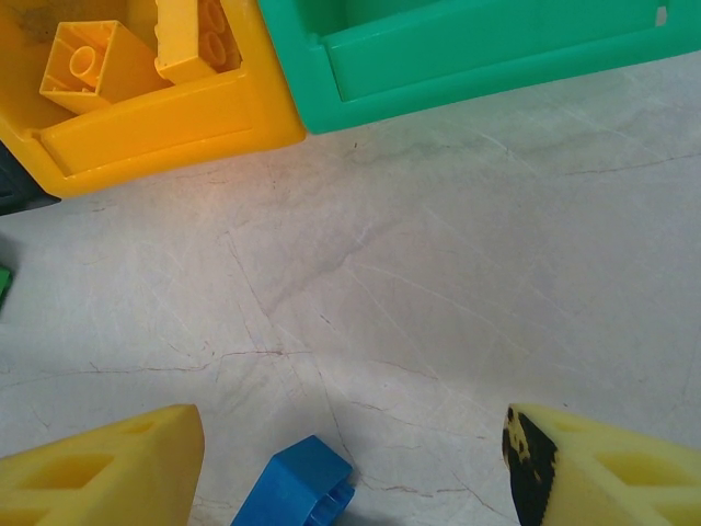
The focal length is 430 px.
From the orange bin at (164, 121) to the spot at pixel (602, 144) it is 15 cm.
From the spot at pixel (174, 290) to the spot at pixel (57, 189) it is 6 cm.
From the spot at pixel (324, 172) to the spot at pixel (160, 297) it is 9 cm.
